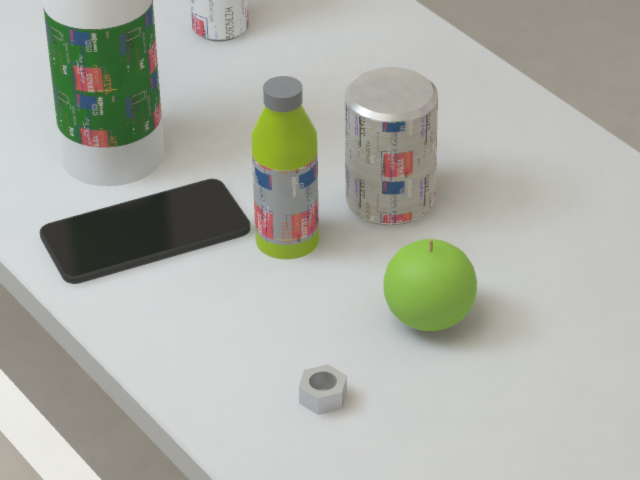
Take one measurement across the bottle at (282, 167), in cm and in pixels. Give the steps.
Physical size ≈ 5.0 cm
Endpoints: (253, 169), (317, 166)
Apparent size = √((317 − 253)² + (169 − 166)²) = 64 px
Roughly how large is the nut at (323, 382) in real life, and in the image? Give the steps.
Physical size ≈ 3.6 cm
Endpoints: (323, 366), (323, 413)
Apparent size = 413 − 366 = 47 px
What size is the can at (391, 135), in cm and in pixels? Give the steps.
Physical size ≈ 12.7 cm
Endpoints: (391, 67), (391, 224)
Apparent size = 224 − 67 = 157 px
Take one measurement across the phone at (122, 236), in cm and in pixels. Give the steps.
Physical size ≈ 16.0 cm
Endpoints: (51, 256), (237, 204)
Apparent size = √((237 − 51)² + (256 − 204)²) = 193 px
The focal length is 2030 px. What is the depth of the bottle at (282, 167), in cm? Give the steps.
Distance = focal length × physical size / apparent size = 2030 × 5.0 / 64 = 158.6 cm
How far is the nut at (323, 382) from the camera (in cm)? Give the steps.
Distance = focal length × physical size / apparent size = 2030 × 3.6 / 47 = 155.5 cm
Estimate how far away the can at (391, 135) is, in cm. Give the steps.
Distance = focal length × physical size / apparent size = 2030 × 12.7 / 157 = 164.2 cm
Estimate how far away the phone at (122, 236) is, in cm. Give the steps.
Distance = focal length × physical size / apparent size = 2030 × 16.0 / 193 = 168.3 cm
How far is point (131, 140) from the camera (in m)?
1.671
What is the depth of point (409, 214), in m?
1.639
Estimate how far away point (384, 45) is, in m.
1.856
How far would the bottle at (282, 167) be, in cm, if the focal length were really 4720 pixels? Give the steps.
Distance = focal length × physical size / apparent size = 4720 × 5.0 / 64 = 368.8 cm
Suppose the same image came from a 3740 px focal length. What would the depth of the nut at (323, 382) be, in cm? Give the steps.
Distance = focal length × physical size / apparent size = 3740 × 3.6 / 47 = 286.5 cm
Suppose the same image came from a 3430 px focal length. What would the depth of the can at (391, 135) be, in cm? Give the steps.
Distance = focal length × physical size / apparent size = 3430 × 12.7 / 157 = 277.5 cm
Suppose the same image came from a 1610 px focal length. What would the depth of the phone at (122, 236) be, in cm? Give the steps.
Distance = focal length × physical size / apparent size = 1610 × 16.0 / 193 = 133.5 cm
